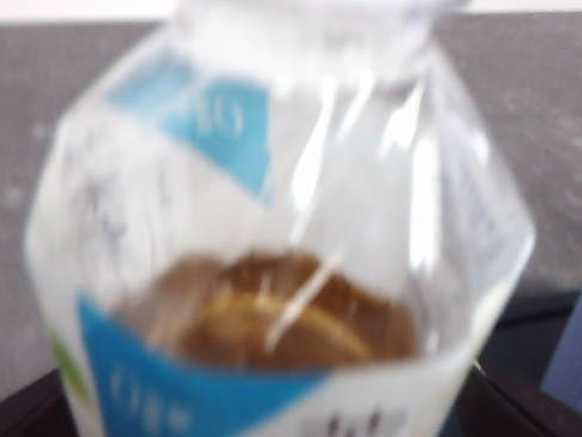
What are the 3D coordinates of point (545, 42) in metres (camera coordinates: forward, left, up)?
(0.639, -0.290, 0.201)

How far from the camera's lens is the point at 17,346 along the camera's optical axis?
249 millimetres

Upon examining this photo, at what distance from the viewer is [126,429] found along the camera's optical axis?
67mm

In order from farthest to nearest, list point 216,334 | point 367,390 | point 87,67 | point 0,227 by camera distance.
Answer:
point 87,67
point 0,227
point 216,334
point 367,390

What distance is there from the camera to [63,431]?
10.2 centimetres

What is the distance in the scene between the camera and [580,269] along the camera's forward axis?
0.333 metres

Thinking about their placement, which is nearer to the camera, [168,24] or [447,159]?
[447,159]

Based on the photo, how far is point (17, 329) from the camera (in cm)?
25.6

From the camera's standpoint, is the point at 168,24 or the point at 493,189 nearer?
the point at 493,189

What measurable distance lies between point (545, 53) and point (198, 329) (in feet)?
1.863

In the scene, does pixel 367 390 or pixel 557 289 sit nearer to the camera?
pixel 367 390

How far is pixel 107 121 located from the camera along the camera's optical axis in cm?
41.3

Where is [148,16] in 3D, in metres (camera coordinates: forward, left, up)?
(0.547, 0.142, 0.202)

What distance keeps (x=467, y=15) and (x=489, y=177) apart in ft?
1.166

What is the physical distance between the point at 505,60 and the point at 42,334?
1.722 feet

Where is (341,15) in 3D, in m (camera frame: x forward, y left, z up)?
(0.625, -0.057, 0.230)

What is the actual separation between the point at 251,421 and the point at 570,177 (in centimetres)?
41.6

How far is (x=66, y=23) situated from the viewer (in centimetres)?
53.3

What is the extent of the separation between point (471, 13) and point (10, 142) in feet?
1.801

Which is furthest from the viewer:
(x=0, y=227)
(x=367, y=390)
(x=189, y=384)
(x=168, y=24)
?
(x=168, y=24)

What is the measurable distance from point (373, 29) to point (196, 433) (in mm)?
623

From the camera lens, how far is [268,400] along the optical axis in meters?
0.065

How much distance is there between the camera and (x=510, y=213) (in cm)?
37.2
